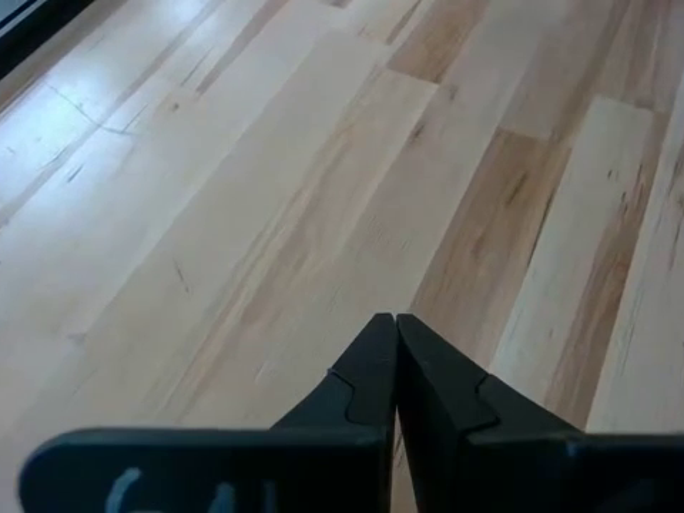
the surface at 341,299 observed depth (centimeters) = 22.4
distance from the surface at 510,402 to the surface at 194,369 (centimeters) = 17.7
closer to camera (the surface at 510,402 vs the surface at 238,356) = surface at 510,402
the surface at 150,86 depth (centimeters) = 30.8
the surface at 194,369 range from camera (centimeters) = 21.4
